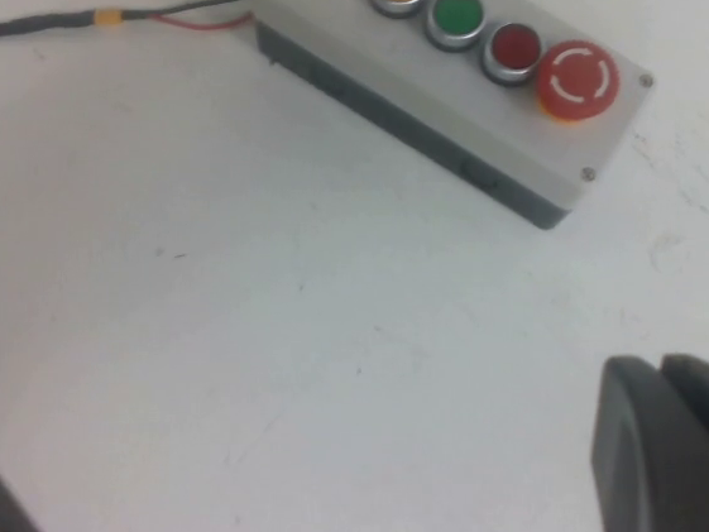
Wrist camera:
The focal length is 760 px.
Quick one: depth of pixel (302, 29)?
396 millimetres
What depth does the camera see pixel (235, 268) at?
416 millimetres
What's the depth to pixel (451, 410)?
400 millimetres
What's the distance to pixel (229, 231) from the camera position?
421 millimetres
